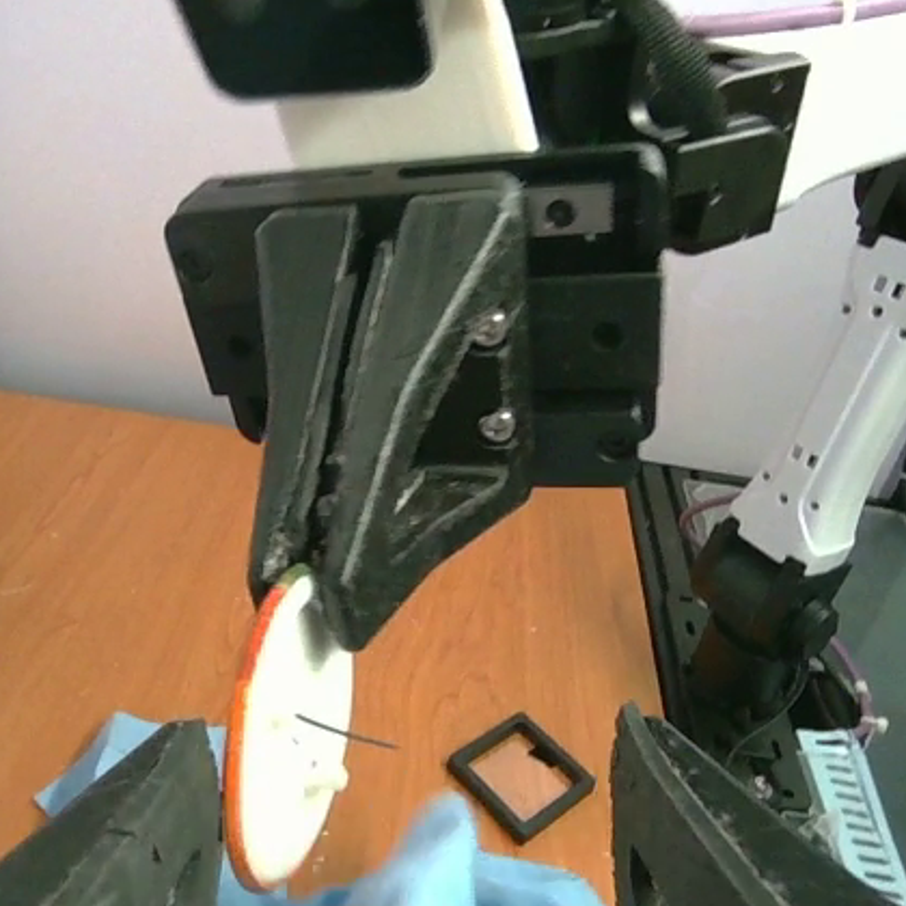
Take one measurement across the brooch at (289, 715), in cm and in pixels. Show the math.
Real size ≈ 4.0 cm
Edge pixels: (280, 887), (298, 566)
Size in the image = √((298 − 280)² + (887 − 566)²) = 322 px
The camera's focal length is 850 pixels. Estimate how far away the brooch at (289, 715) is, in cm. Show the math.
Depth = focal length × real size / size in the image = 850 × 4.0 / 322 = 10.6 cm
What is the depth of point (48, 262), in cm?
84.4
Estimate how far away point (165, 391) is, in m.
0.909
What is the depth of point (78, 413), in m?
0.852
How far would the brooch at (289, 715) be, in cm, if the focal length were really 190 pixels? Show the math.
Depth = focal length × real size / size in the image = 190 × 4.0 / 322 = 2.4 cm
